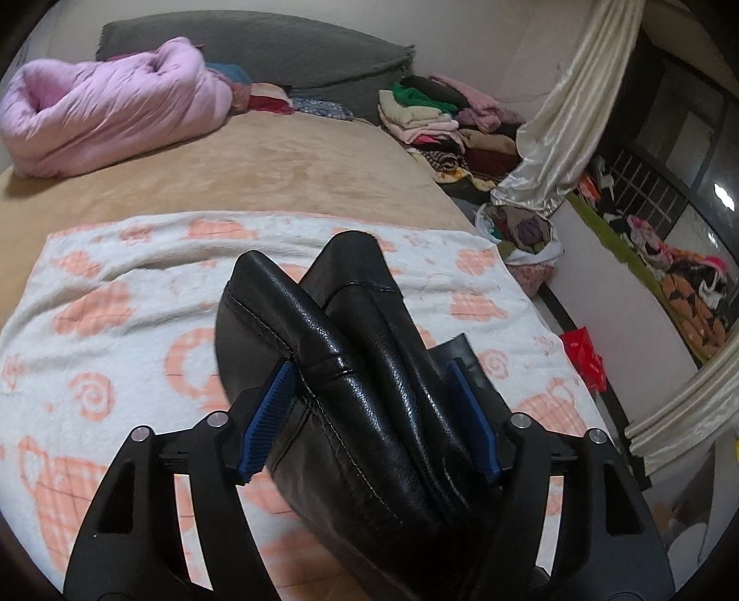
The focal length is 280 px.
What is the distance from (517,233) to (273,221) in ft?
4.48

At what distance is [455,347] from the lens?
345mm

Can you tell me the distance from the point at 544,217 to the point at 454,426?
185.4 centimetres

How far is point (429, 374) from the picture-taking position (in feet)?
0.31

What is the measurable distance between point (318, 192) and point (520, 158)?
62.38 inches

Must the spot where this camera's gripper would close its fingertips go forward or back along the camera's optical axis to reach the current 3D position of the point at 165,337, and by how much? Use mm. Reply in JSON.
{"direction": "forward", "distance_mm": 148}

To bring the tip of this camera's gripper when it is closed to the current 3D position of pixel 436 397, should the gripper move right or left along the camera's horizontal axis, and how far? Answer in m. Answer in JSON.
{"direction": "right", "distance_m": 0.023}

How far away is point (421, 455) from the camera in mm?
80

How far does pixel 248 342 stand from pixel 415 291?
0.39 m

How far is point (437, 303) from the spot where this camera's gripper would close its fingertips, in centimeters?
38.6

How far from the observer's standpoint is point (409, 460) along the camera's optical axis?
81 mm

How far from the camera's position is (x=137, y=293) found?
290mm

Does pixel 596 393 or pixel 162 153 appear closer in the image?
pixel 162 153

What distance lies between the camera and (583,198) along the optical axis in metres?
1.43

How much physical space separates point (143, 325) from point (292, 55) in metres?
1.78

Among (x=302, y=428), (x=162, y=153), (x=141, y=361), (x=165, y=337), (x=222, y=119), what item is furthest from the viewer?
(x=222, y=119)

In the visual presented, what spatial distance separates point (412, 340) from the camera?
0.346 ft

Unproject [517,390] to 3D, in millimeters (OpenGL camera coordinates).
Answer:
(248, -160, -409)

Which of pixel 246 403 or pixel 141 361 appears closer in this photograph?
pixel 246 403

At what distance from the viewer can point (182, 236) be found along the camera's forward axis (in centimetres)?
37.7

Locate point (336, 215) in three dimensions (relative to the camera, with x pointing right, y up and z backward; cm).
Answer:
(-7.3, 17.5, -60.9)

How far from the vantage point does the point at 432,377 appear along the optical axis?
9.5cm

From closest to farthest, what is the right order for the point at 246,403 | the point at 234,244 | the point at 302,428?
the point at 246,403, the point at 302,428, the point at 234,244

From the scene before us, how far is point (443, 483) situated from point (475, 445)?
0.67 inches

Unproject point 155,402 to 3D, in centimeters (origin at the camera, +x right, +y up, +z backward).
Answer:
(-22.9, -11.5, -22.4)

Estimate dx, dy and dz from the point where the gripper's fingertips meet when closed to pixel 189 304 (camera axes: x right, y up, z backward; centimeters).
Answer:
(-23.1, 2.2, -18.3)
